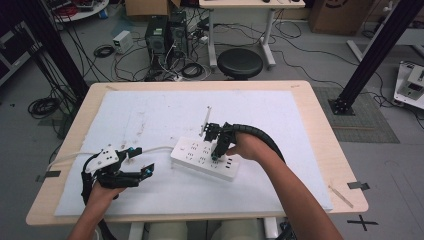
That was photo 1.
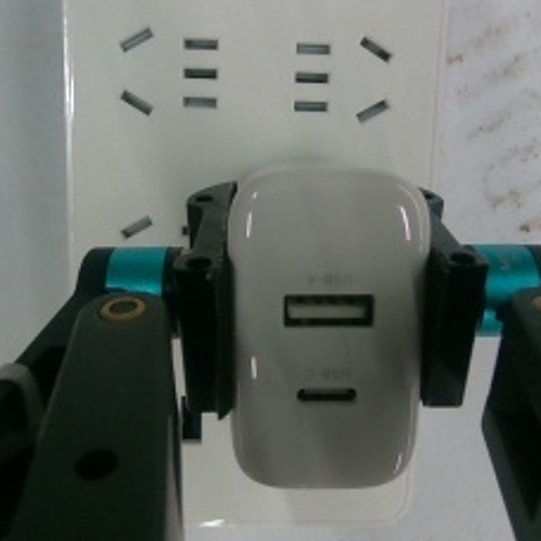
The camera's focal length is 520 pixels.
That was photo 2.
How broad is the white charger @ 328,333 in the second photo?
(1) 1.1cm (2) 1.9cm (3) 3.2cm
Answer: 3
